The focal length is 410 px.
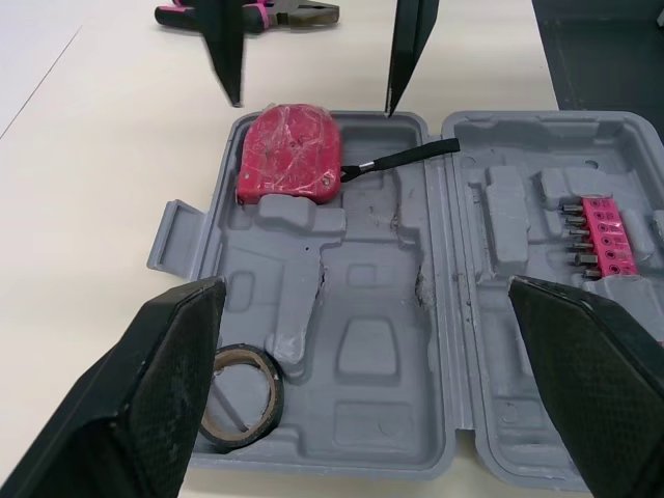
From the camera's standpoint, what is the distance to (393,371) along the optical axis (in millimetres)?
181

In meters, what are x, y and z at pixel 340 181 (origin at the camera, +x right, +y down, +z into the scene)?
(0.005, -0.038, 0.231)

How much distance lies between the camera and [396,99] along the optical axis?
0.583ft

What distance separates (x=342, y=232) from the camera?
0.217m

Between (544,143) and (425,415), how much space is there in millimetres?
174

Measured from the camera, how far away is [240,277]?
20.8cm

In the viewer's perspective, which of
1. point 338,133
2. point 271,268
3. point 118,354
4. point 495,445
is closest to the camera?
point 118,354

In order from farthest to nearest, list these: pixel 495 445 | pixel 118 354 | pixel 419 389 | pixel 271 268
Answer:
pixel 271 268
pixel 419 389
pixel 495 445
pixel 118 354

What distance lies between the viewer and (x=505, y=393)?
6.72 inches

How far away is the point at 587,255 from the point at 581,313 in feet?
0.463

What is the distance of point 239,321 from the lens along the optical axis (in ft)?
0.642

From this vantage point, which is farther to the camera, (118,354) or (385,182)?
(385,182)

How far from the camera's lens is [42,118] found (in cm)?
30.6

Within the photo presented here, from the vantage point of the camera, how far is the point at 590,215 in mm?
201

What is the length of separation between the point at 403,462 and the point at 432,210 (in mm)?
117

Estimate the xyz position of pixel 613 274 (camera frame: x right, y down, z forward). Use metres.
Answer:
(0.128, 0.012, 0.183)

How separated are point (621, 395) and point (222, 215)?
194 mm

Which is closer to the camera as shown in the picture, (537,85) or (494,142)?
(494,142)

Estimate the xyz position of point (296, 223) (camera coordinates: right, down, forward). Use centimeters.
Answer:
(-1.8, -1.3, 21.4)

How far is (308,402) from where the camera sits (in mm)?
177

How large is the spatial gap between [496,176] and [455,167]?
0.072 feet

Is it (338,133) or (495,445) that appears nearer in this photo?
(495,445)

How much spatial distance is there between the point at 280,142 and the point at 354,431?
157mm
